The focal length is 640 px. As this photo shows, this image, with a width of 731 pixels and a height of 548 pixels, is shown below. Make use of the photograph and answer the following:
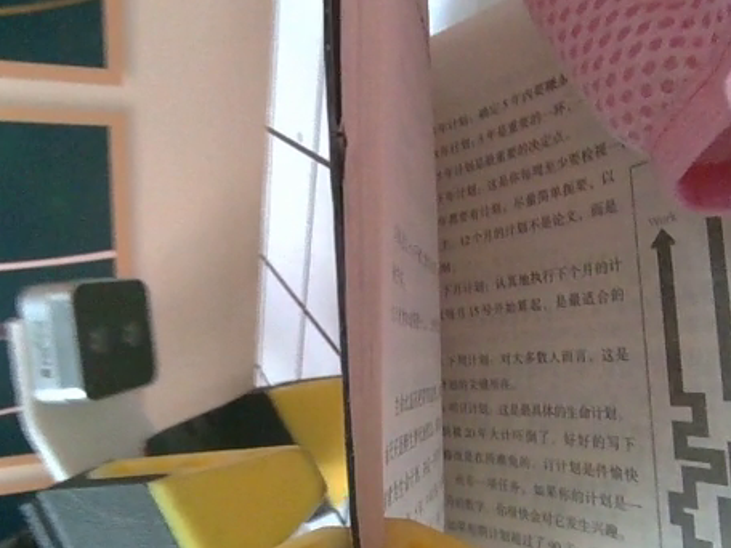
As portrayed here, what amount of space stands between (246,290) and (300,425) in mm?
331

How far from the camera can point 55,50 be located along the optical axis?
0.472 meters

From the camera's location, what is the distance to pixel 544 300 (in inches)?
7.44

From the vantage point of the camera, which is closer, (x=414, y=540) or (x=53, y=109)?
(x=414, y=540)

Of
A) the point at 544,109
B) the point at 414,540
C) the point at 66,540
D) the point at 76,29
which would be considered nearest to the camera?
the point at 414,540

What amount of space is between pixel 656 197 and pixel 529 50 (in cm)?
6.4

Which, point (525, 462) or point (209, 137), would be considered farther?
point (209, 137)

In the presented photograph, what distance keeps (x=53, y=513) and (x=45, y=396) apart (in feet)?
0.234

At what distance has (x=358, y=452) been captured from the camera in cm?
7.5

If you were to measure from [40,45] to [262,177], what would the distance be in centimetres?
18.5

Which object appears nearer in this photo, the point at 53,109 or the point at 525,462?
the point at 525,462

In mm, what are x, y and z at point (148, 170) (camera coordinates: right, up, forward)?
(-178, 84, 520)

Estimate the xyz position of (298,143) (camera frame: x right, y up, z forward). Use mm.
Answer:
(-43, 84, 417)

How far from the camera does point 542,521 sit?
0.620 feet

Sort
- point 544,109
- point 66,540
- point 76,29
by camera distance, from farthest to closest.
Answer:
1. point 76,29
2. point 544,109
3. point 66,540

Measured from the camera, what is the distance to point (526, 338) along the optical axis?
19.4 centimetres

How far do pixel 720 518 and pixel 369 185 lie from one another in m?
0.124

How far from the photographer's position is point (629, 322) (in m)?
0.164

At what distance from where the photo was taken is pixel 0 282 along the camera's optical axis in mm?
512

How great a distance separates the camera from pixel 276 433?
0.858 feet

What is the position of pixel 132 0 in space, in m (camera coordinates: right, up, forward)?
(-0.172, 0.201, 0.477)

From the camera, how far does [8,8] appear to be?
455 millimetres

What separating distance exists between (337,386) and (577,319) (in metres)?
0.118
